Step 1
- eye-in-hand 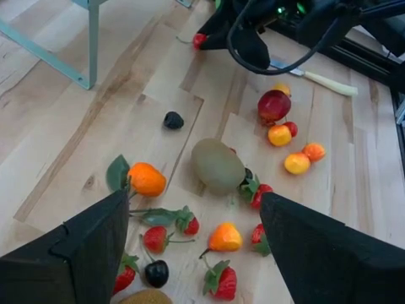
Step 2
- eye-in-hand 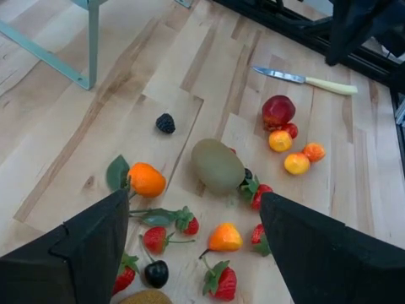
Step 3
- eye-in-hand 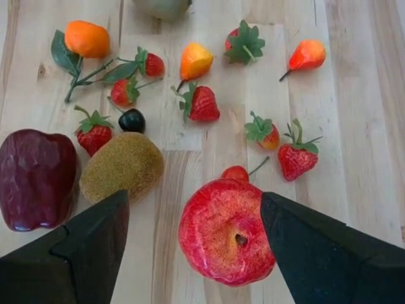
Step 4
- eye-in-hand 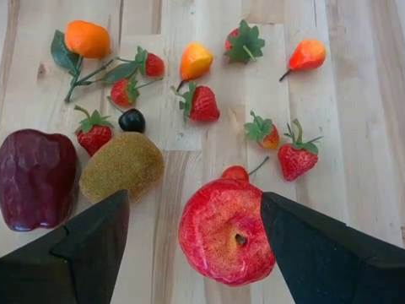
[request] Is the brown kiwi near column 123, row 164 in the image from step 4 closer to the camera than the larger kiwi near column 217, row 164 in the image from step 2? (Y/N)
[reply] Y
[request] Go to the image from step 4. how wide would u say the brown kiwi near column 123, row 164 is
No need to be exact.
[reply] approximately 0.07 m
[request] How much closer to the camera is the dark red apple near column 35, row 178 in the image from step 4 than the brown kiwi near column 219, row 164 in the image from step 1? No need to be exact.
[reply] 0.11 m
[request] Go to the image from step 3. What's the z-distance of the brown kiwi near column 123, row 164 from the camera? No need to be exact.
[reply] approximately 0.21 m
